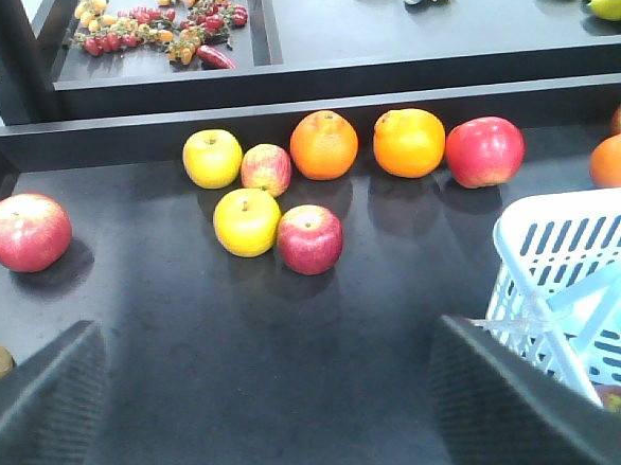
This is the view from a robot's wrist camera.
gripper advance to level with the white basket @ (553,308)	0.229 metres.
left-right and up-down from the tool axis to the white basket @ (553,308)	Right by 0.211 metres, down by 0.129 metres.
